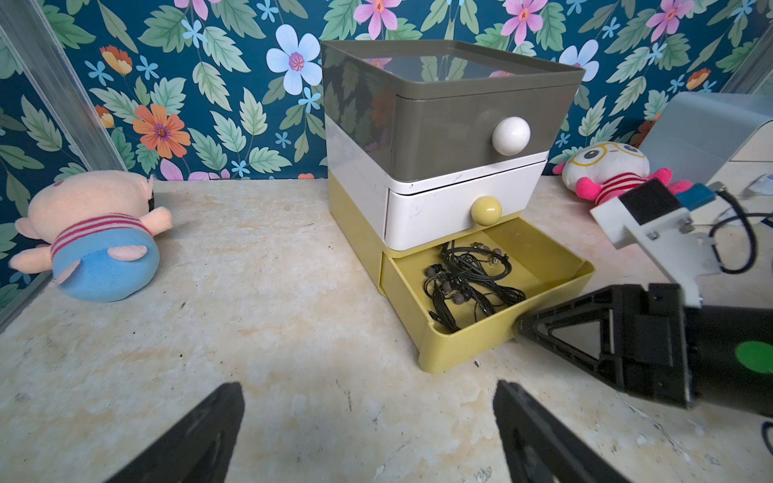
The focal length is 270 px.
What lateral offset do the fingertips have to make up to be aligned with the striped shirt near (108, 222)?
left by 27.8 cm

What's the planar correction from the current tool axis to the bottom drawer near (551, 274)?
right by 20.9 cm, then down by 8.6 cm

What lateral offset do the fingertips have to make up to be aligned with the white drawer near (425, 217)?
right by 4.9 cm

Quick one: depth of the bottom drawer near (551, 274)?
~31.7 cm

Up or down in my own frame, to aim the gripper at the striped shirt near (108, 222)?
down

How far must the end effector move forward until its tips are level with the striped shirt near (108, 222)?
~20.0 cm

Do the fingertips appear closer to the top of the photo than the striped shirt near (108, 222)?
no

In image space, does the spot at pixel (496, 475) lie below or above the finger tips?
below

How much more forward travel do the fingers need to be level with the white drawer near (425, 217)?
~17.7 cm

